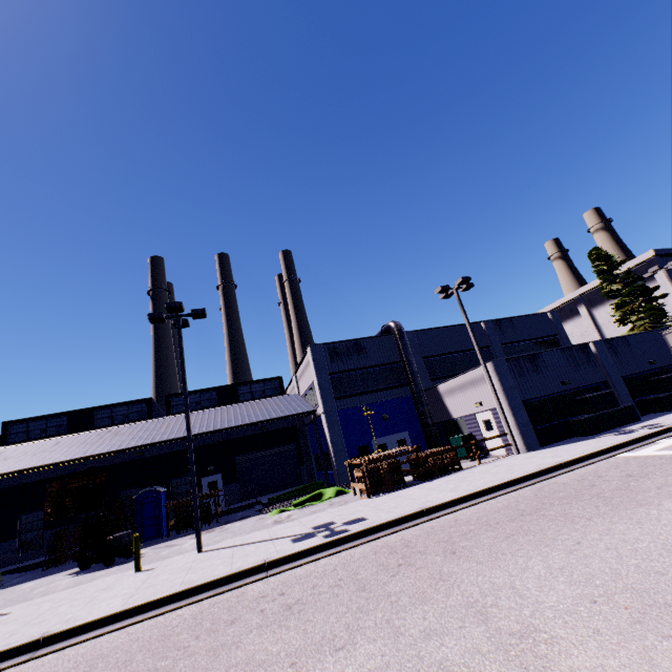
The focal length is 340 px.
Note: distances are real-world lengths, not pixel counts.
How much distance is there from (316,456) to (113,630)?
22043mm

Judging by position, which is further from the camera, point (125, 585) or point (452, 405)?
point (452, 405)

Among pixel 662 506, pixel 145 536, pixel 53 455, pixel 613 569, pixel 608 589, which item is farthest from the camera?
pixel 53 455

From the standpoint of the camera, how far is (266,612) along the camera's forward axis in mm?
6625

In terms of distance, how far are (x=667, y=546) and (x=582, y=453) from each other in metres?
9.37

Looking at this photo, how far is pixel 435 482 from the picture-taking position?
15109mm

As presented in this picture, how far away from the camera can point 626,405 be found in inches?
741

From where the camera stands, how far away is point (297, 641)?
5309 millimetres

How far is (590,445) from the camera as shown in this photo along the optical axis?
14.7 m

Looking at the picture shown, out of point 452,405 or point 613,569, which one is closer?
point 613,569

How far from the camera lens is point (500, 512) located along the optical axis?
30.5 feet

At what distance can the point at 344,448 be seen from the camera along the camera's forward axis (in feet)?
75.2

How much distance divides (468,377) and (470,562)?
51.2ft

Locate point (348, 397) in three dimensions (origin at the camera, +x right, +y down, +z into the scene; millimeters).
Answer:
(882, 4485, 24531)

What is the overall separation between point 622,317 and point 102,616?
3922 centimetres

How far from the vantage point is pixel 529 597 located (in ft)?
16.1

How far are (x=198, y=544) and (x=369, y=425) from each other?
1386cm

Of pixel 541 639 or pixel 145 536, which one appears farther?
pixel 145 536

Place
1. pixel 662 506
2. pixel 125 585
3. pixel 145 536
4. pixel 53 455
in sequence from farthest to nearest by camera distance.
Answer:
pixel 53 455 → pixel 145 536 → pixel 125 585 → pixel 662 506

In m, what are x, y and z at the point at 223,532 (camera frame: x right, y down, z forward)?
(-5.59, 9.75, 16.64)

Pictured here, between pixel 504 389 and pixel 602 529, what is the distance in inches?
489

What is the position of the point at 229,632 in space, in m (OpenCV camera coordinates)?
(-1.96, 5.45, 6.17)

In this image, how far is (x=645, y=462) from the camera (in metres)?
10.8
